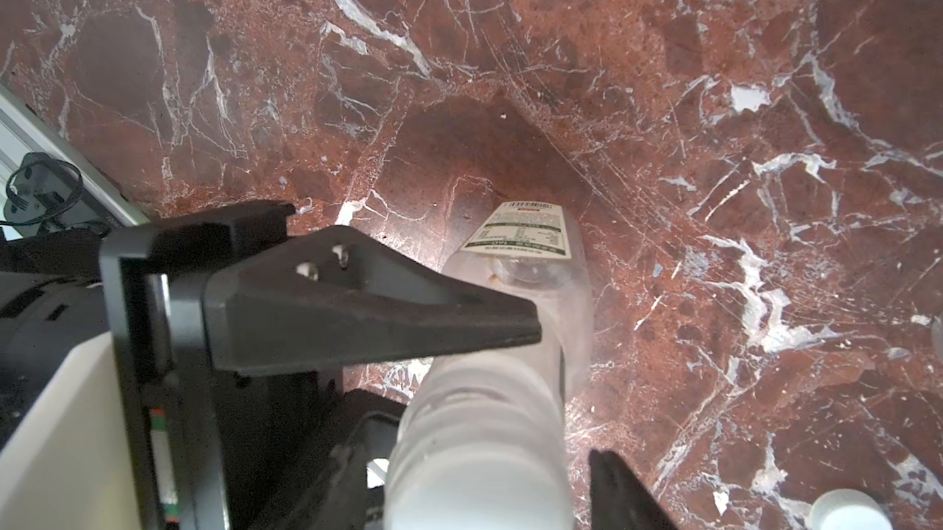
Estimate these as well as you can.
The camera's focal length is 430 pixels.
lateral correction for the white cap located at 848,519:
right
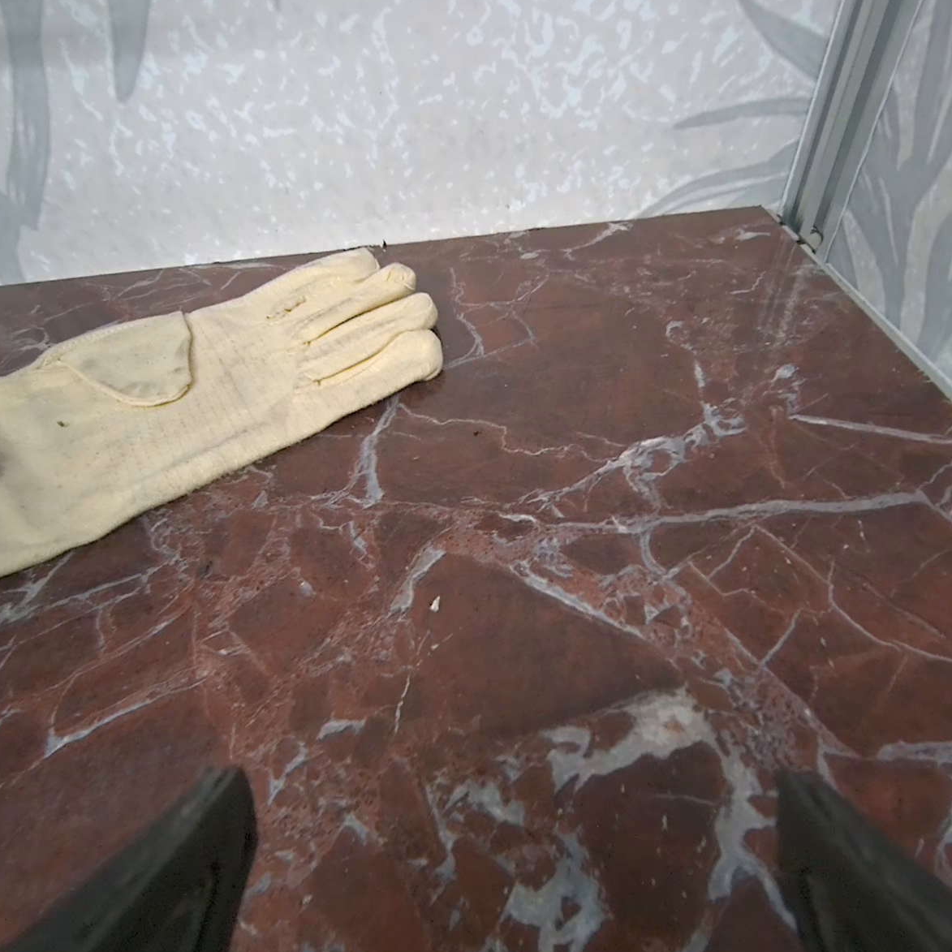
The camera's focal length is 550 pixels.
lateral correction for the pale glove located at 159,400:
left
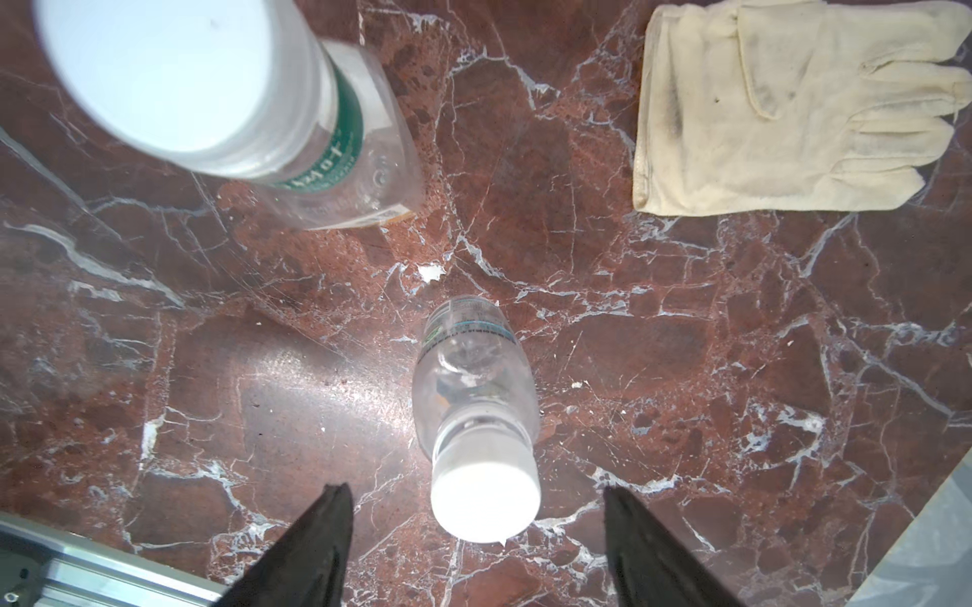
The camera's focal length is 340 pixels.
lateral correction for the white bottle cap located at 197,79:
left
